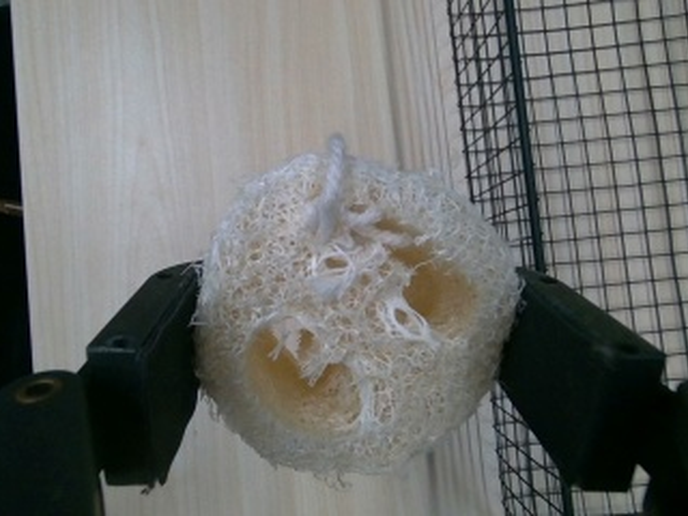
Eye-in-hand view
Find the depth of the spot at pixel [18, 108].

0.246 metres

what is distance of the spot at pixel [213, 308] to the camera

0.072 metres

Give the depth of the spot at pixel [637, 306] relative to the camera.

0.262 metres

